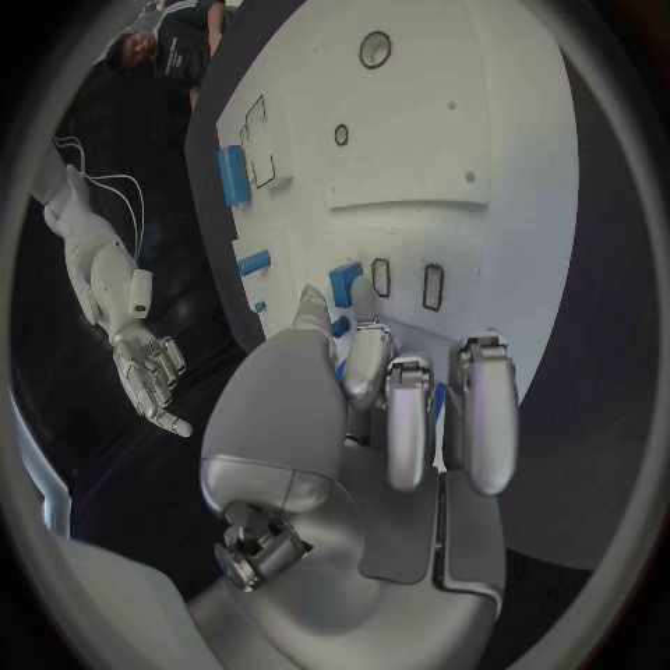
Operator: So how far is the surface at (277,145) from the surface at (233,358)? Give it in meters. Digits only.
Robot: 1.114
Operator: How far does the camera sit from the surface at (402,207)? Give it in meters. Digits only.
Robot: 0.108
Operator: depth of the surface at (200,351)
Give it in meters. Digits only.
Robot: 1.037
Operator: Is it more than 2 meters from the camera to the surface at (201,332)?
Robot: Nope
